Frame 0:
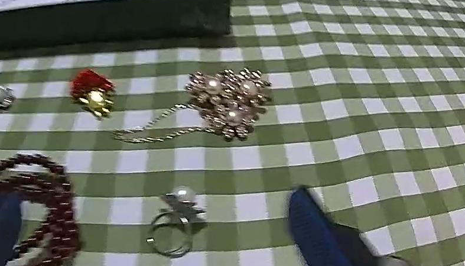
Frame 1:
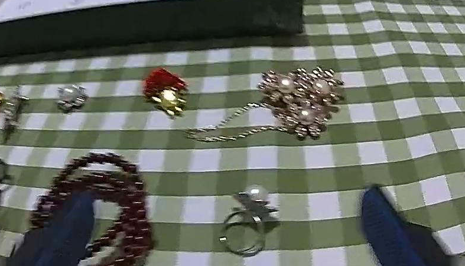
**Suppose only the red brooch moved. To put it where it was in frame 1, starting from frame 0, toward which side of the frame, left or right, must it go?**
right

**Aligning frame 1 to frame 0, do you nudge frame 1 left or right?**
left

